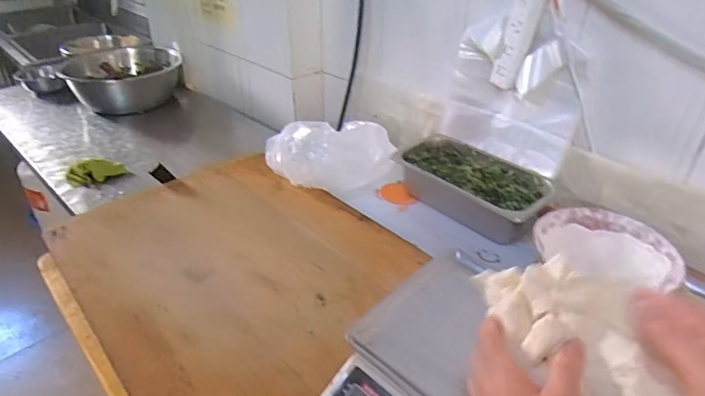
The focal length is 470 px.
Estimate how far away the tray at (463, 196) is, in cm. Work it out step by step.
Opposite edges: (397, 151), (535, 220)
Real size ≈ 31.3 cm
Apparent size = √((535 - 397)² + (220 - 151)²) = 154 px
Distance = focal length · real size / apparent size = 470 · 31.3 / 154 = 95.5 cm
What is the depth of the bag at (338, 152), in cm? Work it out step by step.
Opposite edges: (264, 149), (396, 149)
Real size ≈ 27.9 cm
Apparent size = 396 - 264 = 132 px
Distance = focal length · real size / apparent size = 470 · 27.9 / 132 = 99.3 cm
